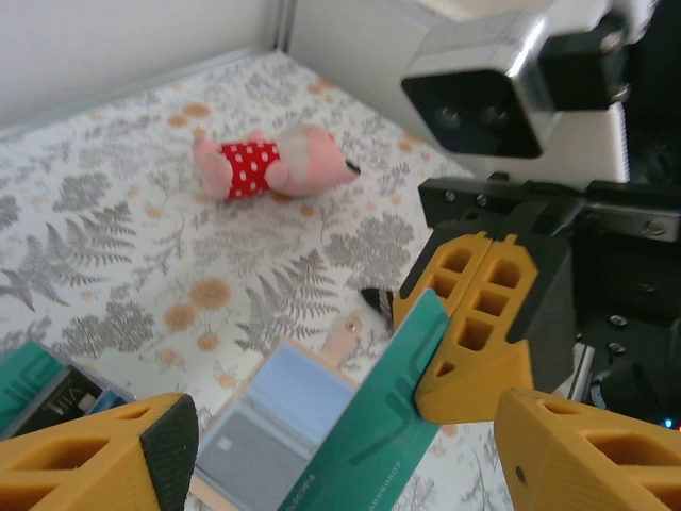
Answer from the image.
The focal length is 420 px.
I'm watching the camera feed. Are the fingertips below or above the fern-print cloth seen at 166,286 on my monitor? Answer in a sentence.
The fingertips appear below the fern-print cloth seen at 166,286 in the picture.

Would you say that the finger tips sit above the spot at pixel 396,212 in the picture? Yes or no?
No.

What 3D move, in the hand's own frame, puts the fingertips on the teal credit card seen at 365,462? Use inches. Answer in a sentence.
In the end effector's own frame, reaching the teal credit card seen at 365,462 takes a move of 0.3 in to the right, 1.5 in down and 0.7 in forward.

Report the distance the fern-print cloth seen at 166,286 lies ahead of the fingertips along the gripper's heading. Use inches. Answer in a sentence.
Along where the gripper points, the separation between its tips and the fern-print cloth seen at 166,286 is 12.1 in.

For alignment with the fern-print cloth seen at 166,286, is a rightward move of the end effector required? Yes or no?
no

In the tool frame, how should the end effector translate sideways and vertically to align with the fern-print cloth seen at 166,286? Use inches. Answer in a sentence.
In the gripper frame, pointing the fingers straight at the fern-print cloth seen at 166,286 calls for a shift of 7.2 in to the left and 5.7 in down.

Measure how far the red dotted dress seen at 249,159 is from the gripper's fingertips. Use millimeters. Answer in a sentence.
The distance separating the red dotted dress seen at 249,159 from the fingertips is 438 mm.

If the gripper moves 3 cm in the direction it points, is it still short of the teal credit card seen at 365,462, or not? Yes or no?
no

